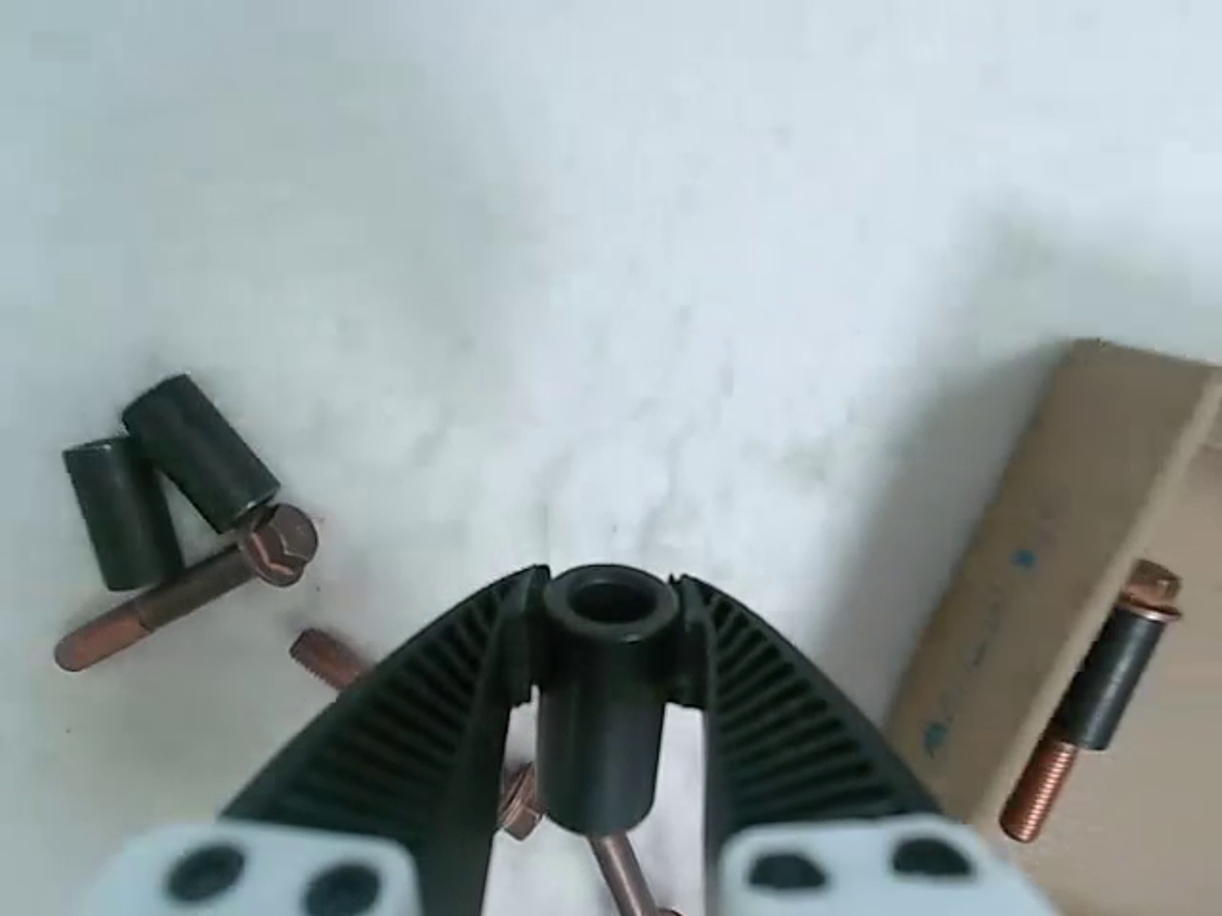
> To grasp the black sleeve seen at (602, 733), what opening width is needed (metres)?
Maybe 0.018 metres.
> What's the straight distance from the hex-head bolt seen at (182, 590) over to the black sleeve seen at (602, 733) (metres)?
I'd say 0.126 metres.
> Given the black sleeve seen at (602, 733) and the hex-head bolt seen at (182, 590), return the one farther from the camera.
The hex-head bolt sits farther back.
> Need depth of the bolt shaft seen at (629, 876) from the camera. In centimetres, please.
Roughly 21.6 centimetres.
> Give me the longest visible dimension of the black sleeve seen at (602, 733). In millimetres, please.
Approximately 41 millimetres.
